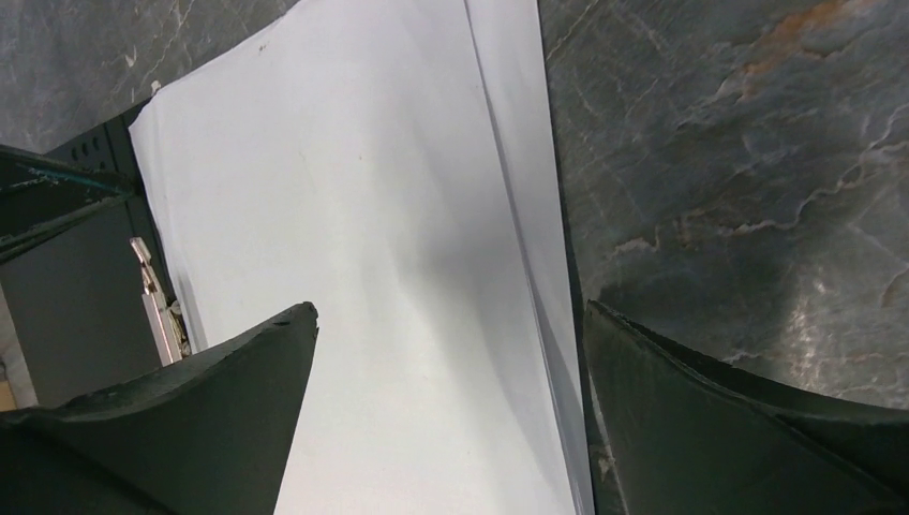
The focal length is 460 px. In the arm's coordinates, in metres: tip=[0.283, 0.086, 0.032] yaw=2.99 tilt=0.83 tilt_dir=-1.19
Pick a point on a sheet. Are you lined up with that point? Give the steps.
Sheet: at (348, 190)
Where the gripper would land if it went straight down: (482, 294)
Offset right in the image ≈ -0.060 m
Offset up in the image ≈ 0.037 m
Image right, in the arm's axes = (cos(yaw), sin(yaw)) = (cos(2.99), sin(2.99)) = (-0.989, 0.151)
Image up, in the arm's axes = (-sin(yaw), cos(yaw)) = (-0.151, -0.989)
Move = offset right × image right + offset up × image up = -0.060 × (-0.989, 0.151) + 0.037 × (-0.151, -0.989) = (0.054, -0.046) m
Target = tip + move = (0.283, 0.086) + (0.054, -0.046) = (0.337, 0.040) m
Distance to move = √(0.054² + (-0.046)²) = 0.071 m
Lined up (within 0.02 m)? 0.071 ≥ 0.02, so no
